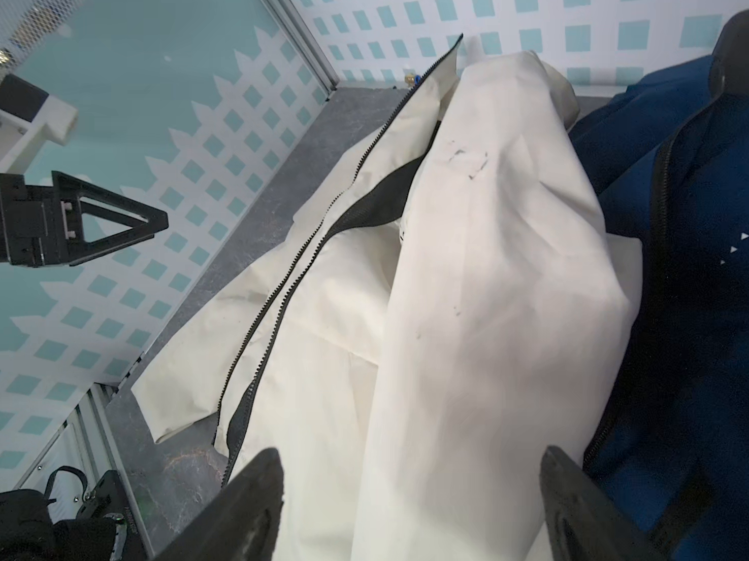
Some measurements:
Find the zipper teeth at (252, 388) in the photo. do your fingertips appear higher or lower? lower
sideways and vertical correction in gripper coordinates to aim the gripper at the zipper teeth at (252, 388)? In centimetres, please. 15.0 left / 13.7 down
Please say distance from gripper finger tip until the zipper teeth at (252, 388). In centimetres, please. 27.0
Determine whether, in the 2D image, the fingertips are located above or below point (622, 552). above
